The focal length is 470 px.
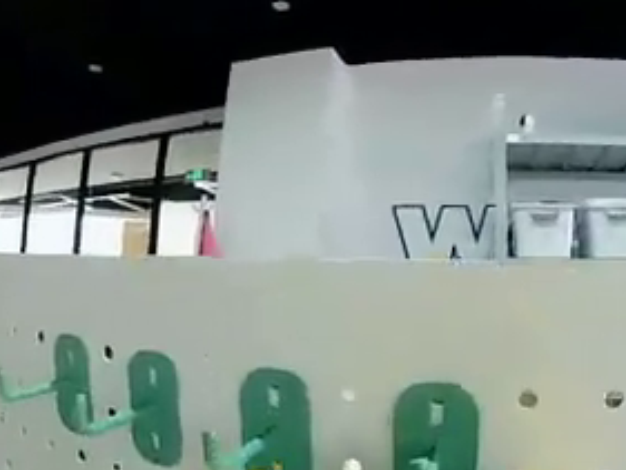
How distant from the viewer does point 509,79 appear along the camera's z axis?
250.9cm

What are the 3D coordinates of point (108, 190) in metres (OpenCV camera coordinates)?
(-1.941, -0.431, 4.144)

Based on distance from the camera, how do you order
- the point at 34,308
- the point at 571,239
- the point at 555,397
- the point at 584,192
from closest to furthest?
the point at 555,397, the point at 34,308, the point at 571,239, the point at 584,192

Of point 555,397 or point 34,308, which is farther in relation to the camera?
point 34,308

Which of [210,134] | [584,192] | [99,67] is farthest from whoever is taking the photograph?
[210,134]

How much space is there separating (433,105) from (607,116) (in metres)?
1.04

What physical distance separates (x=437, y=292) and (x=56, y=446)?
0.625ft

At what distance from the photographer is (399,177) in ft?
8.75

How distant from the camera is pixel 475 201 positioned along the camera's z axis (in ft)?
8.17

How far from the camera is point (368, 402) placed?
0.13 meters

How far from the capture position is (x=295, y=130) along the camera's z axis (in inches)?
110.62

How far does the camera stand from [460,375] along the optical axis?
0.410 feet

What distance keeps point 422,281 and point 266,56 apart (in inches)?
124.75

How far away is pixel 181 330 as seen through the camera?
0.16m

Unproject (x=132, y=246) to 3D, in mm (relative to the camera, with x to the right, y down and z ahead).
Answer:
(-1606, 83, 3973)

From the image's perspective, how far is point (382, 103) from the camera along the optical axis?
2.79 m

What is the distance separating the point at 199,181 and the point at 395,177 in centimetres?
172.7

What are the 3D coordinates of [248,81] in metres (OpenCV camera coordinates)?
(-0.442, -1.009, 2.981)

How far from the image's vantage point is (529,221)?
1871 millimetres

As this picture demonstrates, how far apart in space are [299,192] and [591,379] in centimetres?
264.8

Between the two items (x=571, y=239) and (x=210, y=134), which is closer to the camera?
(x=571, y=239)

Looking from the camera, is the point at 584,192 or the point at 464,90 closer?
the point at 584,192

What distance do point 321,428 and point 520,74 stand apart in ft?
9.29
